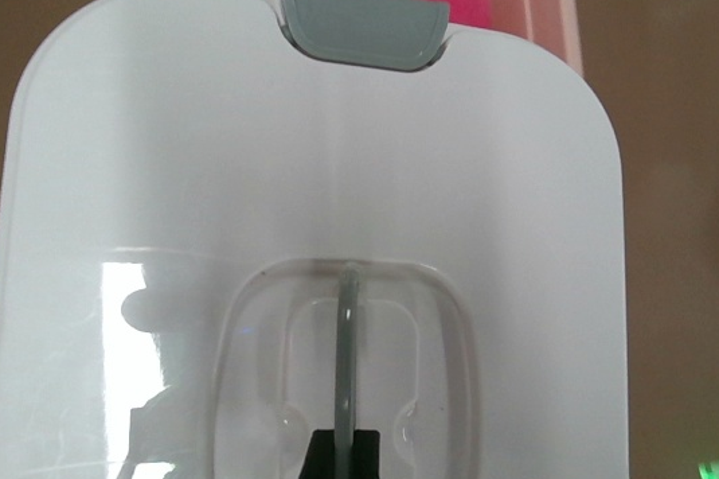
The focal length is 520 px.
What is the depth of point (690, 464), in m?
0.57
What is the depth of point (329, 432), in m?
0.16
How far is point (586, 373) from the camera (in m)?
0.20
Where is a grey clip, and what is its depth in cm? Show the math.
Pixel: (337, 23)
Endpoints: (285, 14), (441, 41)
Size in the image = sqrt((441 - 285)**2 + (41 - 14)**2) = 158 px
Actual size ~ 5.7 cm
Distance = focal length * actual size / size in the image = 520 * 5.7 / 158 = 18.8 cm
